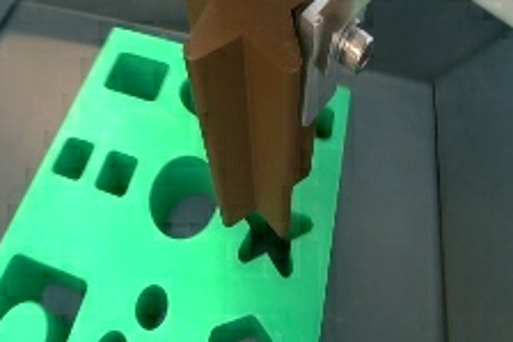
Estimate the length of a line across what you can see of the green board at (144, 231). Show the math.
Real size ≈ 22.9 cm
Edges: (16, 215), (328, 255)
Size in pixels = √((328 - 16)² + (255 - 215)²) = 315 px
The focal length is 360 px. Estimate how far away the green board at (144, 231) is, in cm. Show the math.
Distance from the camera = focal length × real size / size in pixels = 360 × 22.9 / 315 = 26.2 cm
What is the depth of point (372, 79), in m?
0.38
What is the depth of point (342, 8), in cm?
10.9
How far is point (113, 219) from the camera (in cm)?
26.2
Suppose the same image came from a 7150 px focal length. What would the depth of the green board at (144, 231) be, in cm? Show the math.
Distance from the camera = focal length × real size / size in pixels = 7150 × 22.9 / 315 = 519.8 cm
